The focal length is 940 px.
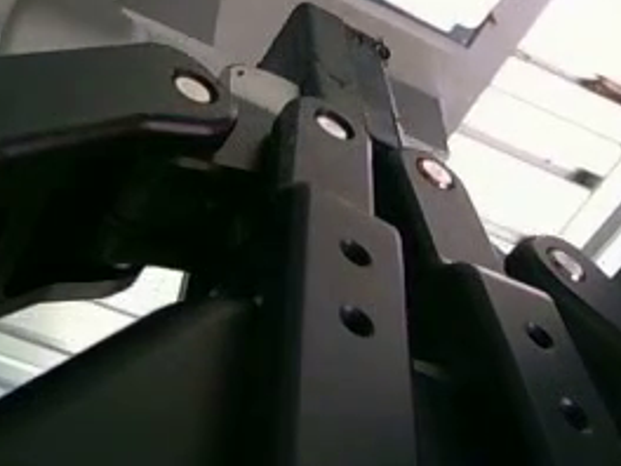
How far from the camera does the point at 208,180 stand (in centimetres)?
11.2

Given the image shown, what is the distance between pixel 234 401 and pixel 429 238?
0.136 feet

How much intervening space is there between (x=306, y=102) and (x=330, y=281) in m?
0.04

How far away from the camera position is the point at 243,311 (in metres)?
0.09

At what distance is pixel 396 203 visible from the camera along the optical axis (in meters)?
0.12

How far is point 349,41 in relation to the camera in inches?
6.31

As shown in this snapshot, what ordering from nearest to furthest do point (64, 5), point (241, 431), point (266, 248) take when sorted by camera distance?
point (241, 431) → point (266, 248) → point (64, 5)

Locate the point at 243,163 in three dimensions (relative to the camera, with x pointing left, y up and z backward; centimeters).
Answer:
(0.8, 0.9, -11.5)

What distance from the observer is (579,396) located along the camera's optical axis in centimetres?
9.4

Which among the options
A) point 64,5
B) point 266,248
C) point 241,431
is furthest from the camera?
point 64,5

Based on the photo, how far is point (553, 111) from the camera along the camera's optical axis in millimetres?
376

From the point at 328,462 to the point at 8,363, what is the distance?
42.9 centimetres

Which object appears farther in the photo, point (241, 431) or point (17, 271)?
point (17, 271)

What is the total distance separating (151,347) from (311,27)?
88 millimetres

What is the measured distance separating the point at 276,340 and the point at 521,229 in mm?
346

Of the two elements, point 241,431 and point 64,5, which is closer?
point 241,431

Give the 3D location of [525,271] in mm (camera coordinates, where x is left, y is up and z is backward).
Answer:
(-28, -5, -124)

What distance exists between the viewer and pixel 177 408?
3.10 inches

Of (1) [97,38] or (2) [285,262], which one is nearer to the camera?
(2) [285,262]

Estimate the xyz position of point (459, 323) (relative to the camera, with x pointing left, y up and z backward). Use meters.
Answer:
(-0.016, -0.009, -0.103)

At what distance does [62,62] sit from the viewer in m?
0.10

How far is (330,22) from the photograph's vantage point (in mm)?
163

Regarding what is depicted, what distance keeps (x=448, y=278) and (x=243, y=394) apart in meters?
0.03
